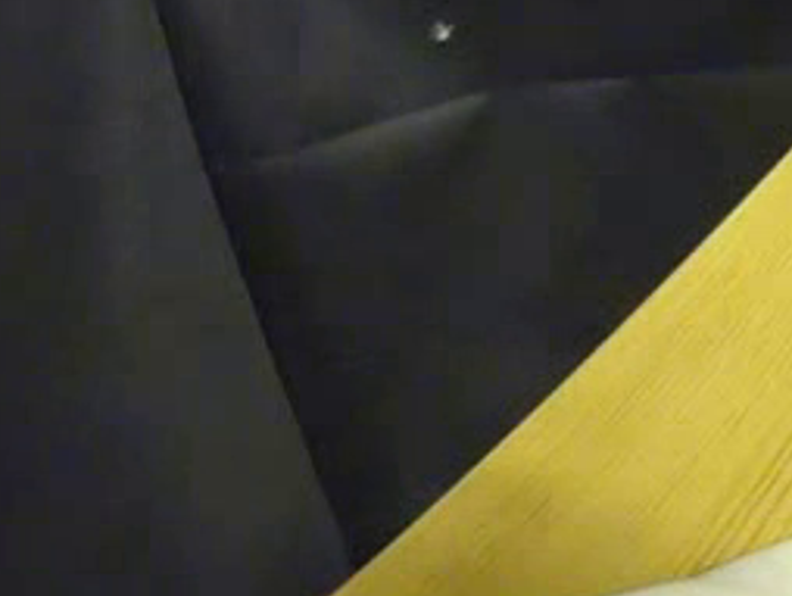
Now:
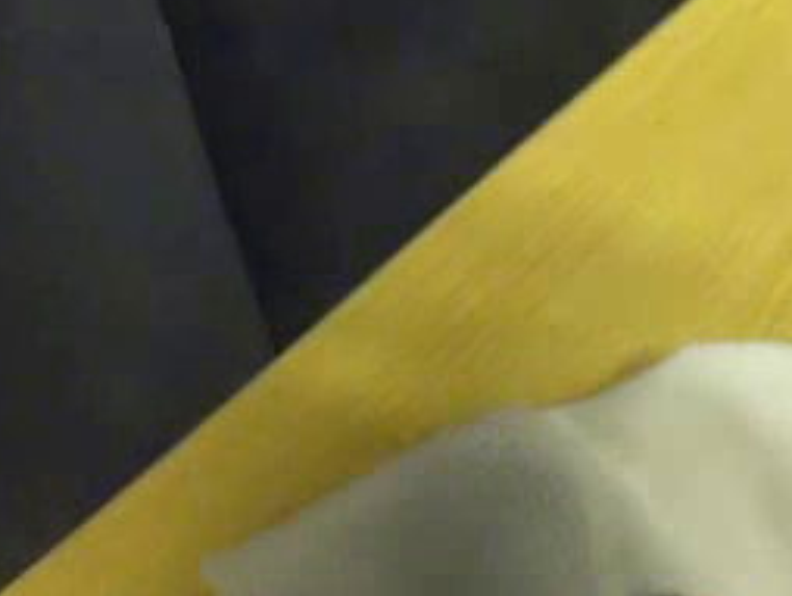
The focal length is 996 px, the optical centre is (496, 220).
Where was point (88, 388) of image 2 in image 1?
[177, 588]
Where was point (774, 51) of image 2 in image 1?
[743, 306]
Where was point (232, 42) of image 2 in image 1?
[298, 283]
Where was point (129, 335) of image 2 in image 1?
[213, 542]
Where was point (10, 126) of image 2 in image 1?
[105, 361]
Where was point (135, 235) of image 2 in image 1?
[217, 454]
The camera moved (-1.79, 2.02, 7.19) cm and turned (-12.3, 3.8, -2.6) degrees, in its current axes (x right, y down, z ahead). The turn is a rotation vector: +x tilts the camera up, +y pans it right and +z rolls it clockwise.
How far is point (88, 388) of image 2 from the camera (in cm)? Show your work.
Match in image 1: (177, 588)
Lens distortion: too large to triangulate
Depth ≈ 54.8 cm
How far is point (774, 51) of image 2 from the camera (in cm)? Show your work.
Match in image 1: (743, 306)
Lens distortion: too large to triangulate
Depth ≈ 29.3 cm
